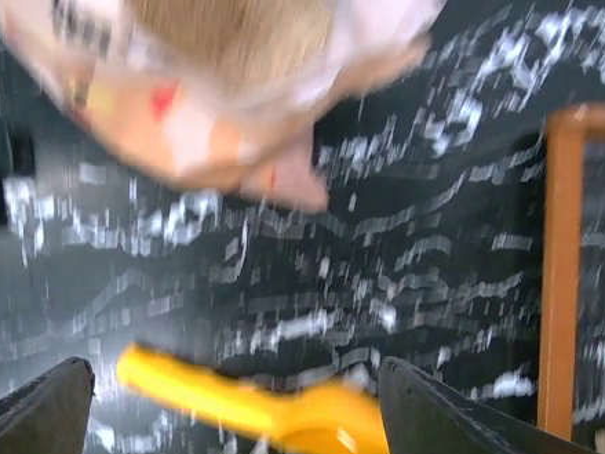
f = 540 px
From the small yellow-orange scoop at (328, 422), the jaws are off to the left as seen in the photo.
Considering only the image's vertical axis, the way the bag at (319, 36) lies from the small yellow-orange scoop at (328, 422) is up.
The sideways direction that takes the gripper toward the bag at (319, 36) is right.
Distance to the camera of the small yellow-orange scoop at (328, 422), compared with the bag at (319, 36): farther.
